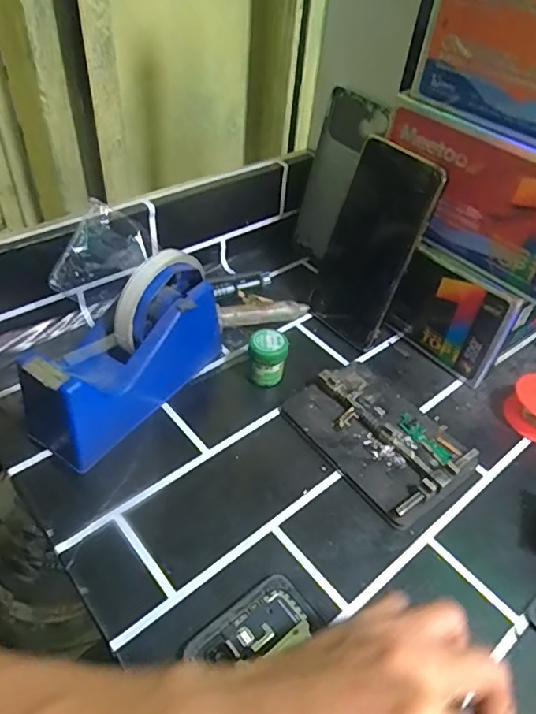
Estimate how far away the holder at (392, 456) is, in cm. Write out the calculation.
Edge pixels: (318, 373), (445, 498)
Actual size ≈ 13.5 cm
Size in the image = √((445 − 318)² + (498 − 373)²) = 178 px
Focal length ≈ 530 px
Distance = focal length × actual size / size in the image = 530 × 13.5 / 178 = 40.2 cm
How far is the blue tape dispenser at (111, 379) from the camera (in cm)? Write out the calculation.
Edge pixels: (30, 437), (208, 281)
Actual size ≈ 17.2 cm
Size in the image = √((208 − 30)² + (437 − 281)²) = 237 px
Distance = focal length × actual size / size in the image = 530 × 17.2 / 237 = 38.5 cm
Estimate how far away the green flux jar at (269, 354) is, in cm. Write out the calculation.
Edge pixels: (267, 328), (267, 388)
Actual size ≈ 4.9 cm
Size in the image = 388 − 328 = 60 px
Distance = focal length × actual size / size in the image = 530 × 4.9 / 60 = 43.3 cm
